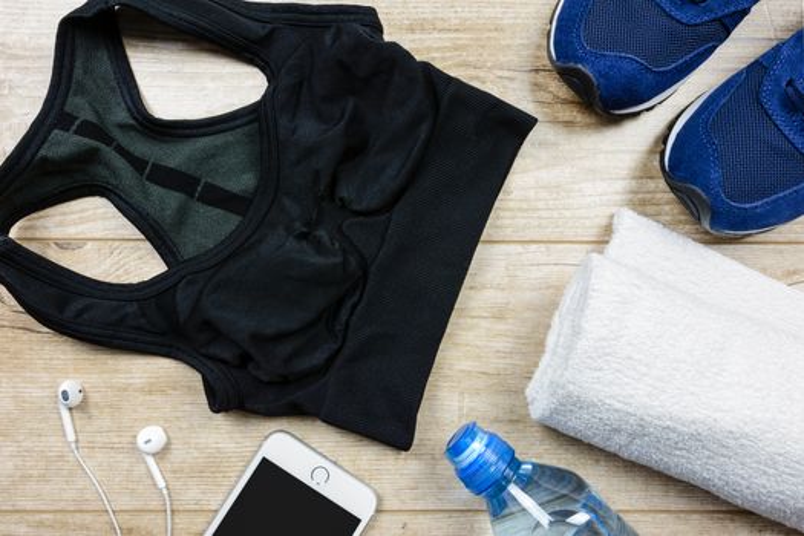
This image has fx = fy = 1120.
What's the straight distance from the earbud at x=152, y=449 over to the blue bottle cap at x=480, y=458? [cm] Answer in JSON. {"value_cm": 18.3}
What's the straight distance from the white earphone at x=69, y=403 over to the surface at x=478, y=277? [cm] Answer in JSON. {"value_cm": 23.3}
What's the straight distance from the surface at x=408, y=81 over to the surface at x=760, y=143? [cm] Answer in JSON. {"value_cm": 19.1}
Tell me the distance between the camera and the white earphone at x=69, y=403. [cm] Answer in JSON. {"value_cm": 60.7}
How far away does the surface at x=143, y=184 sit from the point where this was shot? [cm] Answer in JSON. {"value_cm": 61.2}
Where along the depth axis is the blue bottle cap, counting from the camera? [cm] Answer in JSON. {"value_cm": 54.4}
Where along the depth axis is the earbud at x=152, y=449, counting from the camera? [cm] Answer in JSON. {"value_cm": 60.5}
Where along the depth axis is the surface at x=478, y=277, counting from the camera? [cm] Answer in JSON. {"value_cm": 62.3}
